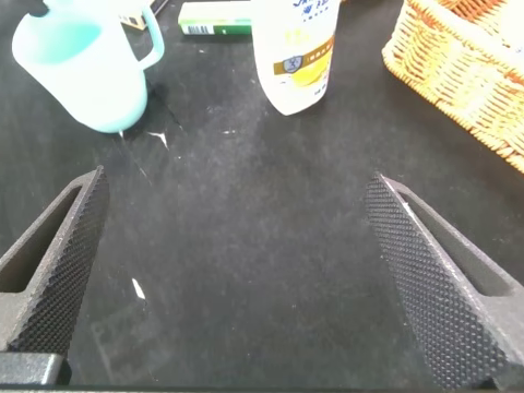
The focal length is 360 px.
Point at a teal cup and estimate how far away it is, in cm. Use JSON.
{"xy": [87, 66], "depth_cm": 25.0}
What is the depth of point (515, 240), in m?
0.228
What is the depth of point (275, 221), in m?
0.266
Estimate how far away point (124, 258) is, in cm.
27.8
